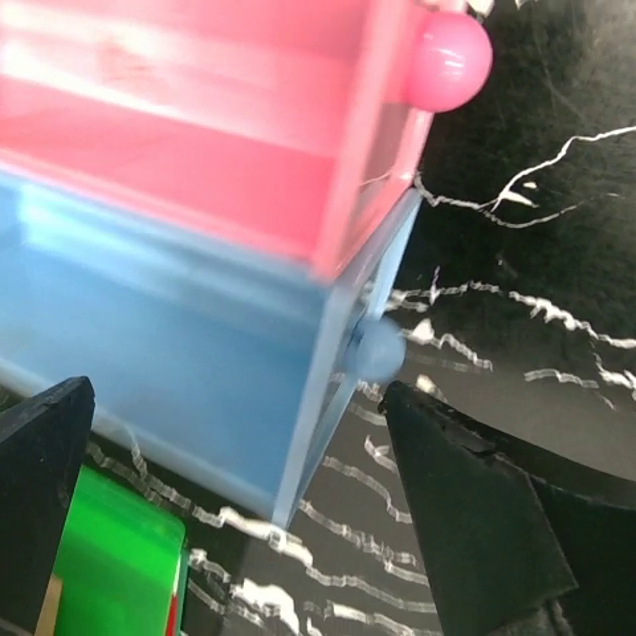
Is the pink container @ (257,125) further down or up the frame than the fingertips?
Up
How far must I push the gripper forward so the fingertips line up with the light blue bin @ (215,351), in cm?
About 3.4 centimeters
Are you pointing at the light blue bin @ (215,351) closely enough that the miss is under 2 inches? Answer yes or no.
Yes
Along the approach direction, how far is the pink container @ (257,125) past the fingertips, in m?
About 0.075 meters
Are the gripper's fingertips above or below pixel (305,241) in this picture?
Below
